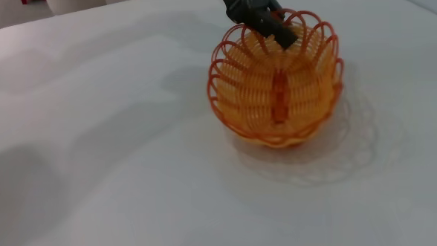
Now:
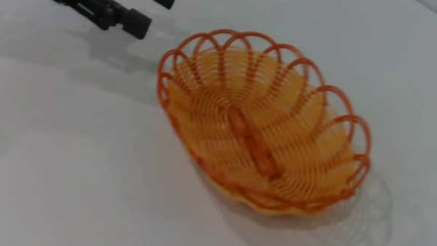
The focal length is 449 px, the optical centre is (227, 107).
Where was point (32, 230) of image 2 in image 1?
[135, 233]
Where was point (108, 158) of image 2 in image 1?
[192, 178]
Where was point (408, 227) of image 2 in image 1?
out of view
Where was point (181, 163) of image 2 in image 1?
[254, 180]
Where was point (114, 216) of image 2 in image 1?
[200, 222]
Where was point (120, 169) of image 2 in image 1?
[202, 186]
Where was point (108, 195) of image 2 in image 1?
[194, 206]
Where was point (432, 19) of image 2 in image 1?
out of view
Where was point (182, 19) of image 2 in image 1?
hidden
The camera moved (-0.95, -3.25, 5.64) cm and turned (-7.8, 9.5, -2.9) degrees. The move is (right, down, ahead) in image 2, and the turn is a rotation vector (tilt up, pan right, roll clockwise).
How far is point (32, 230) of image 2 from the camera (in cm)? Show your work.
Same point in image 1: (135, 233)
Lens distortion: small
Without the rotation = (135, 233) rotated by (7.8, -9.5, 2.9) degrees = (53, 167)
Disparity in y = 167 - 230 = -63 px
Pixels from centre = 167 - 107 = 60 px
Depth = (focal length * move down - pixels from centre * move ahead) / disparity = (449 * (-3.25) - 60 * 5.64) / (-63) = (-1459.25 - 338.4) / (-63) = -1797.65 / (-63) = 28.5 cm
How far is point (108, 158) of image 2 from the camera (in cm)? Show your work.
Same point in image 1: (192, 178)
Lens distortion: small
Without the rotation = (192, 178) rotated by (7.8, -9.5, 2.9) degrees = (114, 113)
Disparity in y = 113 - 158 = -45 px
Pixels from centre = 113 - 107 = 6 px
Depth = (focal length * move down - pixels from centre * move ahead) / disparity = (449 * (-3.25) - 6 * 5.64) / (-45) = (-1459.25 - 33.84) / (-45) = -1493.09 / (-45) = 33.2 cm
